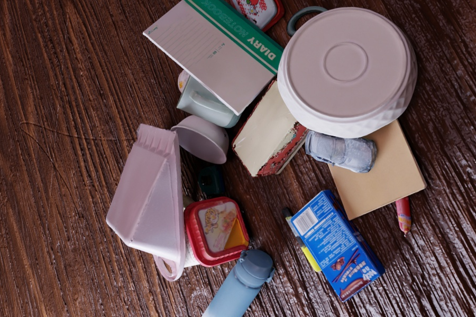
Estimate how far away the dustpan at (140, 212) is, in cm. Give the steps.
Opposite edges: (155, 126), (164, 277)
Actual size across the view ≈ 28.6 cm
Apparent size = √((164 - 155)² + (277 - 126)²) = 151 px
Focal length ≈ 490 px
Depth = focal length × actual size / apparent size = 490 × 28.6 / 151 = 92.8 cm
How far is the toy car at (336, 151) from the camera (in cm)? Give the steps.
Opposite edges: (304, 146), (376, 157)
Actual size across the view ≈ 11.2 cm
Apparent size = √((376 - 304)² + (157 - 146)²) = 73 px
Depth = focal length × actual size / apparent size = 490 × 11.2 / 73 = 75.2 cm
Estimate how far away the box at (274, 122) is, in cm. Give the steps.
Opposite edges: (275, 80), (252, 176)
Actual size across the view ≈ 16.5 cm
Apparent size = √((275 - 252)² + (176 - 80)²) = 99 px
Depth = focal length × actual size / apparent size = 490 × 16.5 / 99 = 81.7 cm
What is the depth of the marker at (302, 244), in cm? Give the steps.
Opposite edges: (284, 208), (317, 272)
Actual size across the view ≈ 12.3 cm
Apparent size = √((317 - 284)² + (272 - 208)²) = 72 px
Depth = focal length × actual size / apparent size = 490 × 12.3 / 72 = 83.7 cm
